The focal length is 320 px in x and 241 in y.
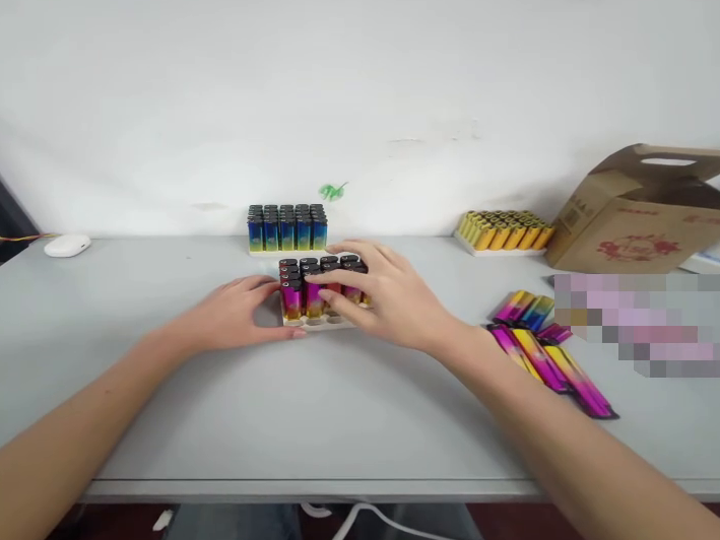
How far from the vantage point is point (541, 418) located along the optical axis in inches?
10.19

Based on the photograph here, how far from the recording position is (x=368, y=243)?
1.024 feet

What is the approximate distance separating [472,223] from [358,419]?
1.277 ft

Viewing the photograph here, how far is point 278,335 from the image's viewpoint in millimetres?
337

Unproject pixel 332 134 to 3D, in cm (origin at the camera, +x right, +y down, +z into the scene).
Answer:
(-3.8, -24.9, 42.4)

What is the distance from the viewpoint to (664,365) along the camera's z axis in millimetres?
430

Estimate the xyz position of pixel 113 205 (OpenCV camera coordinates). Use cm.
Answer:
(-39.8, -13.5, 44.9)

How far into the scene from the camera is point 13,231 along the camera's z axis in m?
0.43

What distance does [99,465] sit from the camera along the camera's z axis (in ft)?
0.72

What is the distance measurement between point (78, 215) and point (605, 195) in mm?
757

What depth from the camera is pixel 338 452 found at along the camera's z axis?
0.28 metres

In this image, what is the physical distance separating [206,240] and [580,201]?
1.811 ft

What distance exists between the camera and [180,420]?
0.27m

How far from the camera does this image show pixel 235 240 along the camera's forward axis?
1.633 feet

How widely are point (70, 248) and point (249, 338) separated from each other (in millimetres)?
366

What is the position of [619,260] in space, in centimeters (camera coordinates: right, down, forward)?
(34.1, -2.2, 50.6)
